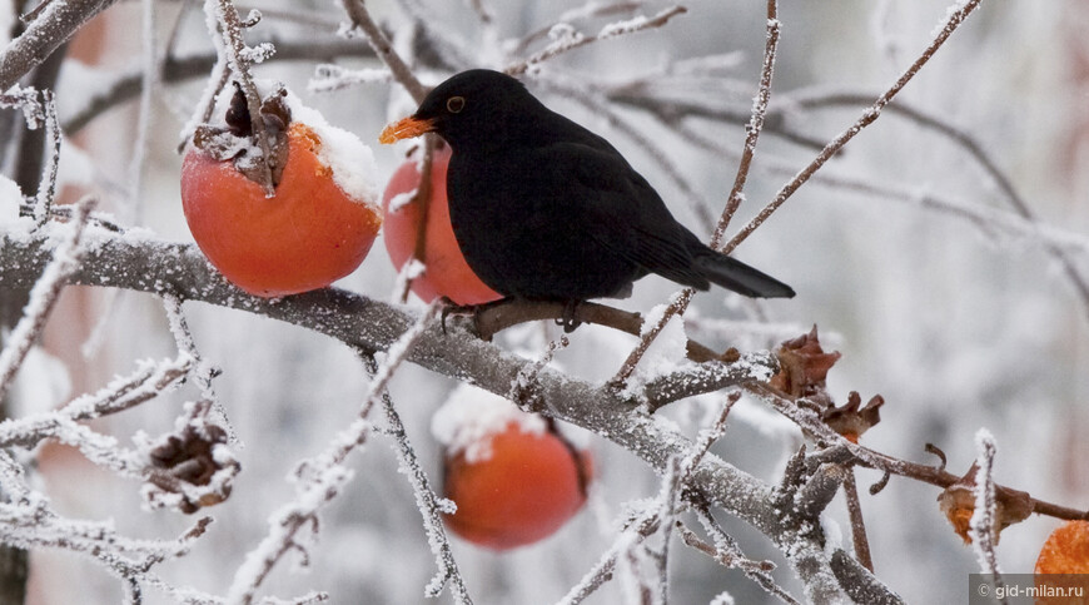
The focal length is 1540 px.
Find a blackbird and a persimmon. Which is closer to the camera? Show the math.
Blackbird: at (556, 201), depth: about 76.2 cm
Persimmon: at (282, 218), depth: about 66.4 cm
Depths: 66.4 < 76.2
Closer to the camera: persimmon
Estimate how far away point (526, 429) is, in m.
0.903
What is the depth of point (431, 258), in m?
0.784
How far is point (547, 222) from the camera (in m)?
0.761
